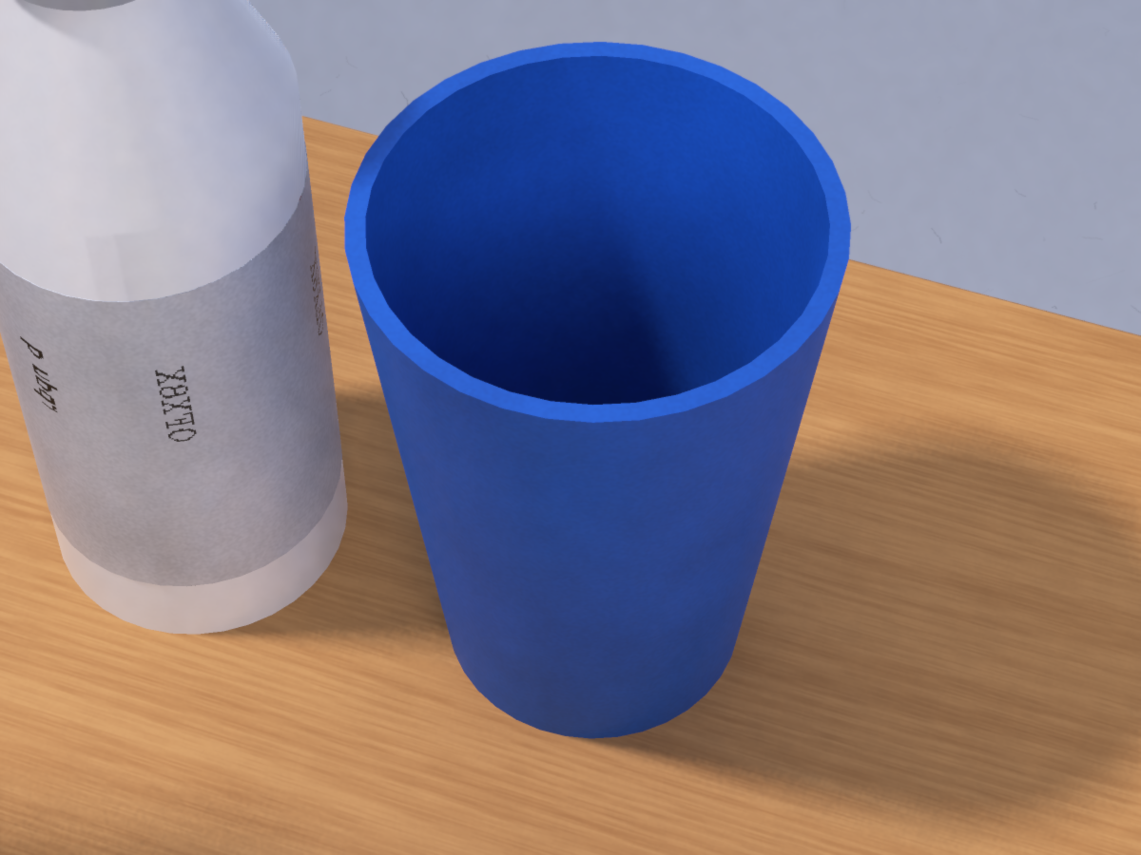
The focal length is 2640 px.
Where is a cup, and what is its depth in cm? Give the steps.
Pixel: (596, 294)
Opposite edges: (362, 318), (793, 444)
Size in the image = √((793 − 362)² + (444 − 318)²) = 449 px
Actual size ≈ 6.8 cm
Depth = focal length × actual size ÷ size in the image = 2640 × 6.8 ÷ 449 = 40.0 cm
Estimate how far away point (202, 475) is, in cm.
42.0
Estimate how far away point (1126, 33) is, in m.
1.467
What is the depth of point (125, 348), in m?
0.393
